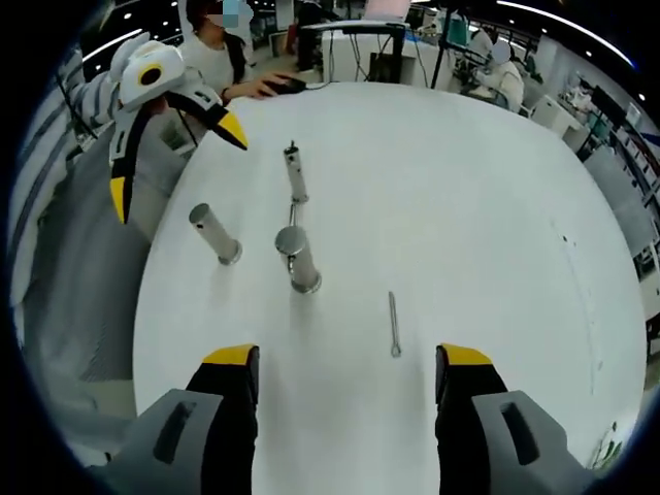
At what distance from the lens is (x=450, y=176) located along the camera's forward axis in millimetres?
247

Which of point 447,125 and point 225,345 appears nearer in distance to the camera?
point 225,345

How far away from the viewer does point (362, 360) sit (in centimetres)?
15.0

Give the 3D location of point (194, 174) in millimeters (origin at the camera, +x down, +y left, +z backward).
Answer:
(-115, 219, -259)

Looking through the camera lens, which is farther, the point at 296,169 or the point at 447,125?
the point at 447,125

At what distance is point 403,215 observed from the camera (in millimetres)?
215

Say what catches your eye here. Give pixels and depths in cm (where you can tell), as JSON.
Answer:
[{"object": "seated person", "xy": [212, 51]}, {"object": "loose cotter pin", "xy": [394, 327], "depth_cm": 16.2}]

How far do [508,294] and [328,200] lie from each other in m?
0.21

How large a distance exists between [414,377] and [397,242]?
0.12 m

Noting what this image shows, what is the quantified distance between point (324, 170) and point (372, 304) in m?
0.17

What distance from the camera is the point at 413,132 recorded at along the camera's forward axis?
296mm

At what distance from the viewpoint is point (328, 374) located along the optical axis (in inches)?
5.70

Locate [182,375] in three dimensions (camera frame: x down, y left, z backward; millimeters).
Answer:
(113, 144, -135)

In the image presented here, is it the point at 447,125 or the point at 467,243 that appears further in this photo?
the point at 447,125

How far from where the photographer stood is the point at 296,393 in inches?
5.40

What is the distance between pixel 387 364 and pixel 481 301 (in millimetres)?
104

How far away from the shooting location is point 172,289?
17.5 cm

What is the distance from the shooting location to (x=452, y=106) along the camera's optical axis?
37.2cm
